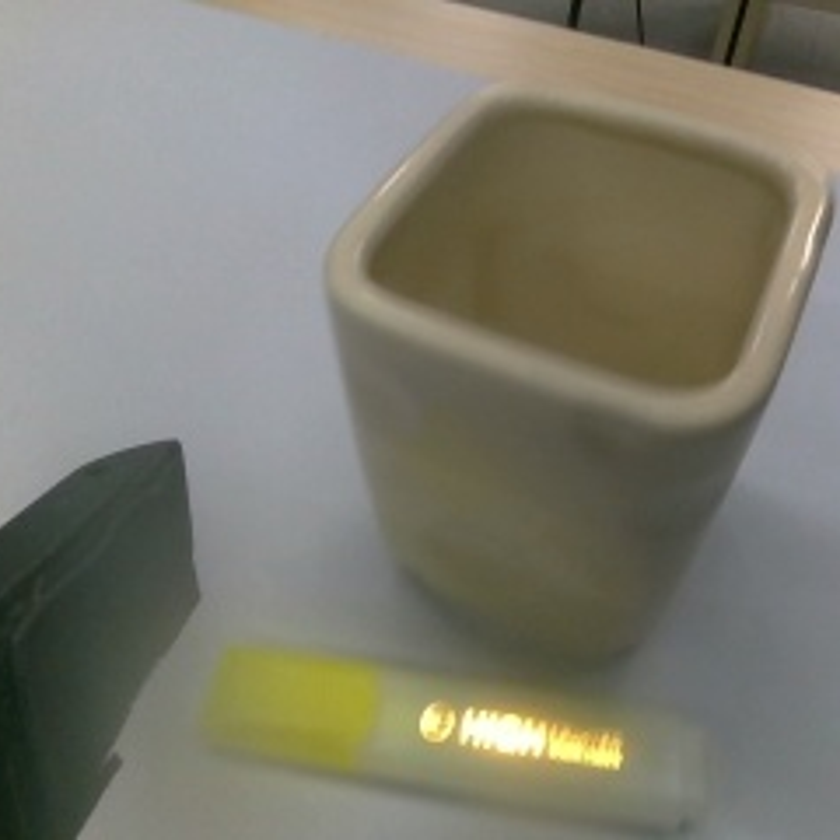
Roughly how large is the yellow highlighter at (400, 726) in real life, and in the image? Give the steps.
Real span ≈ 12.3 cm
Opposite edges: (211, 694), (707, 780)
Span in the image = √((707 − 211)² + (780 − 694)²) = 503 px
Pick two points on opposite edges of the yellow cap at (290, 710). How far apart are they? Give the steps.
Real span ≈ 2.5 cm
Opposite edges: (281, 759), (302, 656)
Span in the image = √((302 − 281)² + (759 − 656)²) = 105 px
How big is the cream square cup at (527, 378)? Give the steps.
Real span ≈ 12.9 cm
Opposite edges: (440, 597), (636, 107)
Span in the image = √((636 − 440)² + (597 − 107)²) = 528 px
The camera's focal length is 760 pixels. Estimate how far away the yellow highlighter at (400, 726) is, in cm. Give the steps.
Distance = focal length × real span / span in the image = 760 × 12.3 / 503 = 18.6 cm
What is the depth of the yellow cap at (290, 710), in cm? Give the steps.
Distance = focal length × real span / span in the image = 760 × 2.5 / 105 = 18.1 cm
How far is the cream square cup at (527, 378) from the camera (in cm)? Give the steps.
Distance = focal length × real span / span in the image = 760 × 12.9 / 528 = 18.6 cm
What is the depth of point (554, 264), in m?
0.200
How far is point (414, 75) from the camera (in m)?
0.368
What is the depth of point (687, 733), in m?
0.186
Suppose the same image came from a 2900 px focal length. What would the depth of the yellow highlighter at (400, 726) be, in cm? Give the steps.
Distance = focal length × real span / span in the image = 2900 × 12.3 / 503 = 70.9 cm
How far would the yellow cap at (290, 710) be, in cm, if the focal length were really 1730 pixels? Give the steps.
Distance = focal length × real span / span in the image = 1730 × 2.5 / 105 = 41.2 cm
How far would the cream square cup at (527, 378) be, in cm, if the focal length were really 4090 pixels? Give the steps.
Distance = focal length × real span / span in the image = 4090 × 12.9 / 528 = 99.9 cm
